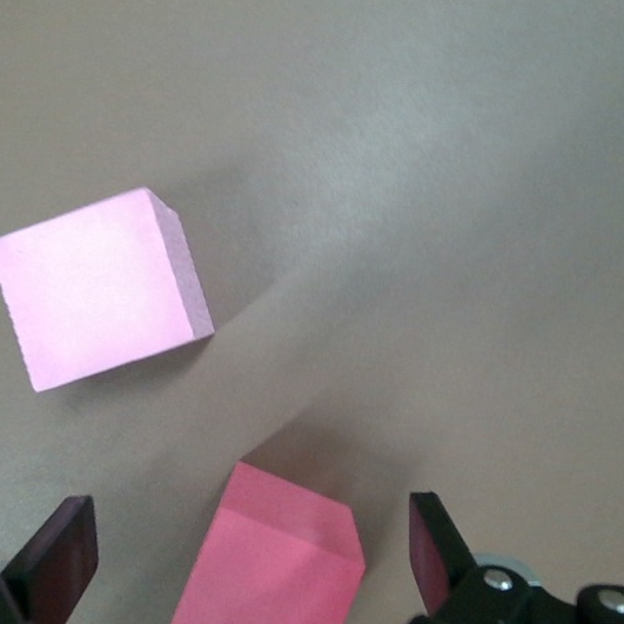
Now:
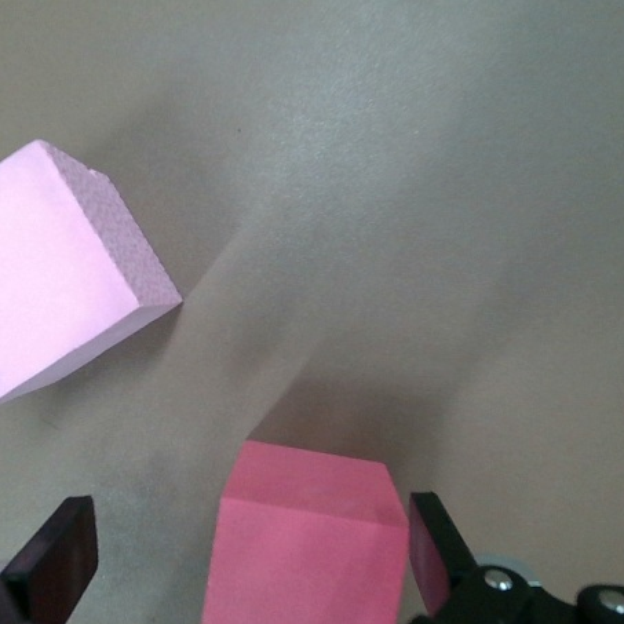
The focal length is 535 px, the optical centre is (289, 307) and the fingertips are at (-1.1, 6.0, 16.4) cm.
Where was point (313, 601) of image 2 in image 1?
[274, 612]
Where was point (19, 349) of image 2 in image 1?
[87, 350]
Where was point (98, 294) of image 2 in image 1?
[162, 320]
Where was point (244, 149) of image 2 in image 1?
[296, 219]
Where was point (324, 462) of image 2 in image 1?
[302, 495]
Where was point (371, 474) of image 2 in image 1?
[338, 512]
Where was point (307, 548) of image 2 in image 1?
[279, 566]
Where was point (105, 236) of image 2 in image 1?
[177, 273]
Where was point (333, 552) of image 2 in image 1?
[299, 574]
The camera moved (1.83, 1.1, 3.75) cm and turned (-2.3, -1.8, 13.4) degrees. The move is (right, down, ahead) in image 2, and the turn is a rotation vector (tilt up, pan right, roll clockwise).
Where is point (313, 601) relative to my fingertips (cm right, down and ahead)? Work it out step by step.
Same point in image 1: (274, 612)
Lens distortion: small
Without the rotation = (274, 612) rotated by (2.3, 1.8, -13.4) degrees = (358, 578)
Parallax in x = 358 - 313 = 45 px
Pixels from centre = 358 - 289 = 69 px
Depth = (focal length * move right - pixels from centre * move ahead) / parallax = (535 * 1.83 - 69 * 3.75) / 45 = (979.05 - 258.75) / 45 = 720.3 / 45 = 16.0 cm
Right of the camera = (x - centre x) * depth / focal length = (313 - 289) * 16.0 / 535 = 0.7 cm
Down from the camera = (y - centre y) * depth / focal length = (601 - 307) * 16.0 / 535 = 8.8 cm
From the fingertips = (right, down, depth) - fingertips = (0.7, 8.8, 16.0) - (-1.1, 6.0, 16.4) = (1.8, 2.8, -0.4) cm
Would closing now pinch that exact spot? no
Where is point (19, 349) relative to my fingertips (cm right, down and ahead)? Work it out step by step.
Same point in image 1: (87, 350)
Lens distortion: small
Without the rotation = (87, 350) rotated by (2.3, 1.8, -13.4) degrees = (119, 371)
Parallax in x = 119 - 19 = 100 px
Pixels from centre = 119 - 289 = -170 px
Depth = (focal length * move right - pixels from centre * move ahead) / parallax = (535 * 1.83 - (-170) * 3.75) / 100 = (979.05 - (-637.5)) / 100 = 1616.55 / 100 = 16.2 cm
Right of the camera = (x - centre x) * depth / focal length = (19 - 289) * 16.2 / 535 = -8.2 cm
Down from the camera = (y - centre y) * depth / focal length = (349 - 307) * 16.2 / 535 = 1.3 cm
From the fingertips = (right, down, depth) - fingertips = (-8.2, 1.3, 16.2) - (-1.1, 6.0, 16.4) = (-7.1, -4.7, -0.2) cm
Would closing now pinch that exact spot? no
